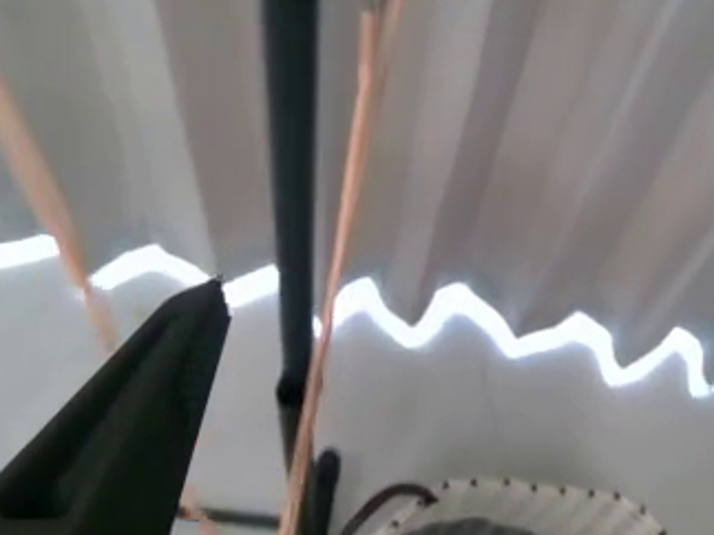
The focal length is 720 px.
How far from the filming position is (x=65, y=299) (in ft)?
4.357

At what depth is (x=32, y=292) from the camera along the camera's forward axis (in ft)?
4.360

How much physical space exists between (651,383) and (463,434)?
39.2cm

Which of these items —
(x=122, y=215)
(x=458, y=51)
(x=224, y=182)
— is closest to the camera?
(x=458, y=51)

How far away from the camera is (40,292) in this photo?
133.0cm

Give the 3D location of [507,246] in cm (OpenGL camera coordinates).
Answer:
(25.0, 3.4, -116.5)

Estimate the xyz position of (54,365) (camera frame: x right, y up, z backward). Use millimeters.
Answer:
(-509, -169, -1267)

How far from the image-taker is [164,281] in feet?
4.450

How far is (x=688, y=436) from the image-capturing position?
1.258 metres

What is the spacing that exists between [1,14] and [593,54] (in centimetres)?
70.8

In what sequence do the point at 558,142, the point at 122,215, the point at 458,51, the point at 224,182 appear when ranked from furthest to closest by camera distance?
1. the point at 122,215
2. the point at 224,182
3. the point at 558,142
4. the point at 458,51

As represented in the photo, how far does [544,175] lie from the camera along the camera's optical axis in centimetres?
100.1

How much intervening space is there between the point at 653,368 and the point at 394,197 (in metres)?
0.647

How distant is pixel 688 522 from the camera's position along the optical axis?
3.869 feet

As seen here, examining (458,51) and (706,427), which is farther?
(706,427)

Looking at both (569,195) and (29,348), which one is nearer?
(569,195)

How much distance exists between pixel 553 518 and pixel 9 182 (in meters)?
0.993

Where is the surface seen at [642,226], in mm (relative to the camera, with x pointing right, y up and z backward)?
(436, 63, -1053)

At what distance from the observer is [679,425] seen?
1.268 m

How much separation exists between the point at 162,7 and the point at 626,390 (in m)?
1.002

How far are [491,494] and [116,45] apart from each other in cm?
71.2

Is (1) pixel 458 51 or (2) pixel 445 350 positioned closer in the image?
(1) pixel 458 51

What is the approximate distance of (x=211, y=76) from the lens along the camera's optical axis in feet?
3.107
